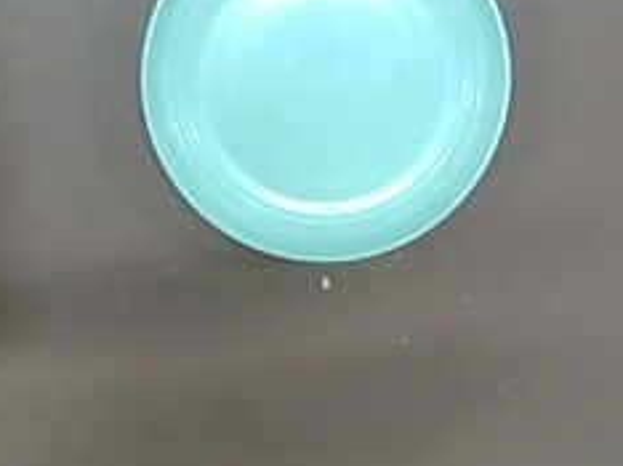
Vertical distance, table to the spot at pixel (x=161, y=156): 23 millimetres.
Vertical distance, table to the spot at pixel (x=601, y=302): 0 millimetres.
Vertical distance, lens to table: 579 millimetres.
